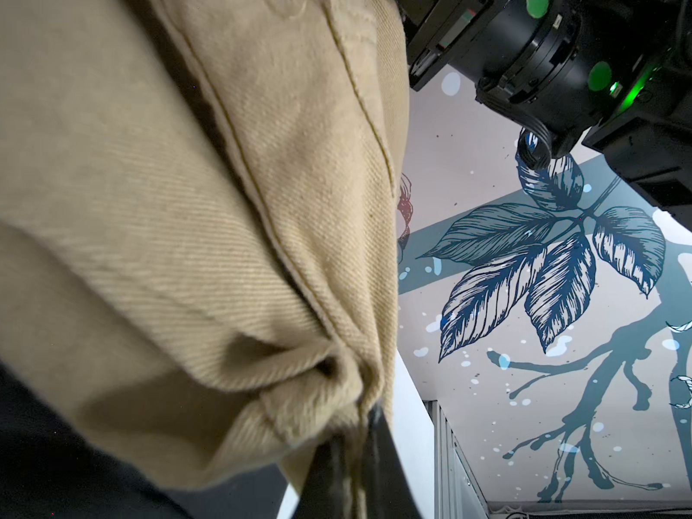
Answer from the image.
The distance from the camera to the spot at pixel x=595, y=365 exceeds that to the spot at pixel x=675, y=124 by 295 mm.
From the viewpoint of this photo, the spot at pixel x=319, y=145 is 81 mm away.
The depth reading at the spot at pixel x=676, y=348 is 399 mm.
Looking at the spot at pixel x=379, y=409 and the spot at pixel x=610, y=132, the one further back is the spot at pixel x=610, y=132.
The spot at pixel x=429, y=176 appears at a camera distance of 404 mm.
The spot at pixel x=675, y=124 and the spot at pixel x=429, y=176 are 267 mm apart.
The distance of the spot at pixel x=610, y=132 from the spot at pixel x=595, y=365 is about 405 mm.
